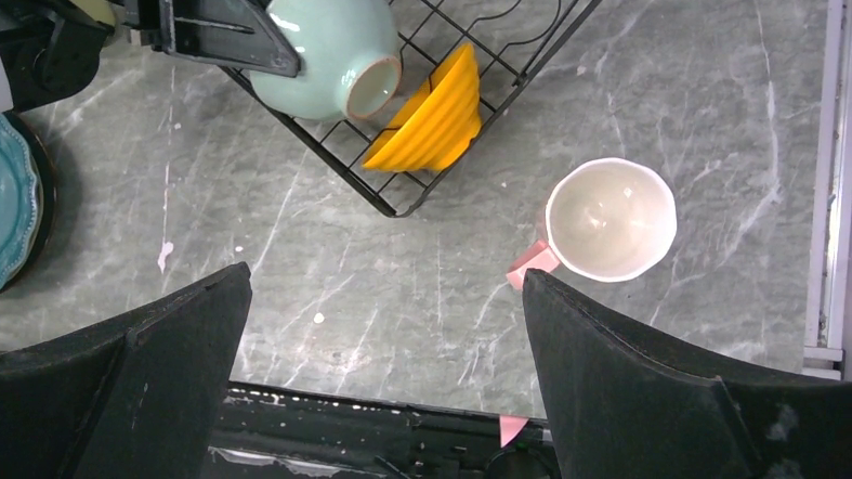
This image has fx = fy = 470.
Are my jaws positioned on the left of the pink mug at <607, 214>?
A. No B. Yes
B
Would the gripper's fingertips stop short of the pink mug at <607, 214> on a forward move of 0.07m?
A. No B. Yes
B
